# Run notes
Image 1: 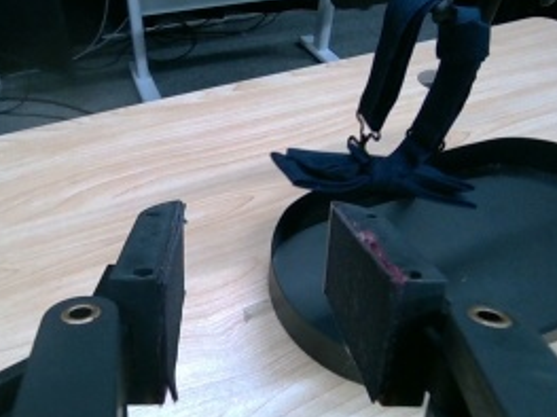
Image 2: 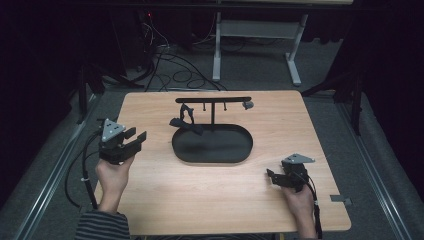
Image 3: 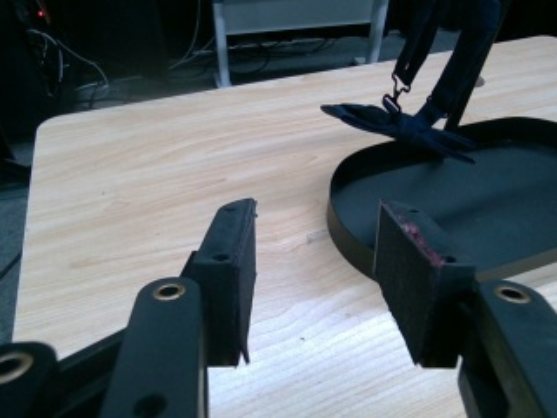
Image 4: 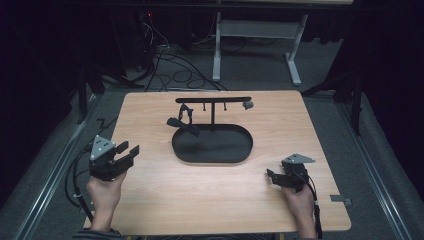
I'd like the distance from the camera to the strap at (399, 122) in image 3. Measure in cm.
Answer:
26.0 cm or so.
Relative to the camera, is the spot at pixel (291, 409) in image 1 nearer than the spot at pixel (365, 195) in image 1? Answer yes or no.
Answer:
yes
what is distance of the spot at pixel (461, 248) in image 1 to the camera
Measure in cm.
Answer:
35.8 cm from the camera.
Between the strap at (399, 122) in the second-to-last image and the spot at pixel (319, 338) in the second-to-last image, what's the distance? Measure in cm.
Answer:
They're about 15.8 cm apart.
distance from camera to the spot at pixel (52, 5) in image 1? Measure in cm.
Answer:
Estimated at 129.8 cm.
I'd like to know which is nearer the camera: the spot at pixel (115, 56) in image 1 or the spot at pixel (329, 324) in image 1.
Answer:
The spot at pixel (329, 324) in image 1 is in front.
